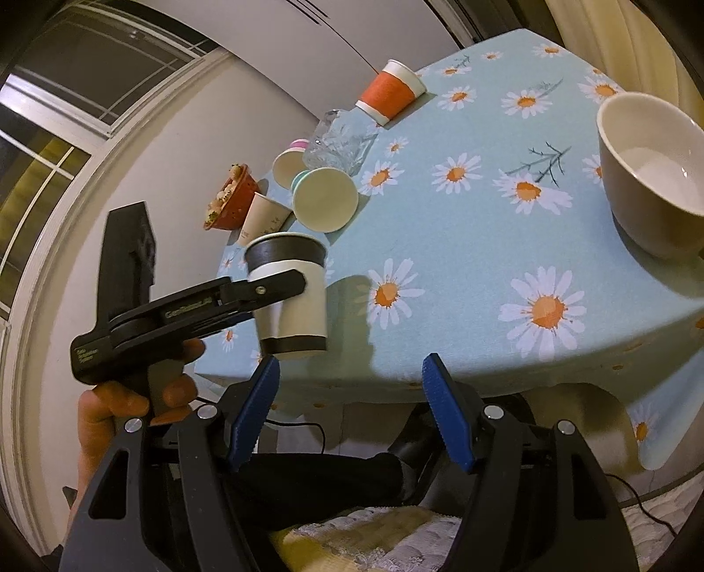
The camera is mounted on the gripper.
Prompt: Find out if the point at (295, 326) is farther than 300 mm from the camera
Yes or no?
Response: no

Prompt: Find out if the point at (287, 463) is farther than 830 mm from the camera
Yes or no?
Response: no

Prompt: Find out if the point at (377, 272) is farther than 600 mm from the camera
Yes or no?
Response: no

Prompt: Find out if the point at (463, 316) is farther than 90 mm from the camera
Yes or no?
Response: yes

Prompt: Find out if the point at (540, 274) is farther than 200 mm from the camera
Yes or no?
Response: no

Prompt: Find out if the point at (237, 161) is farther than 500 mm from the camera
Yes or no?
Response: yes

Prompt: Is the separation between the point at (438, 369) and the camera under 200 mm? Yes or no?
Response: yes

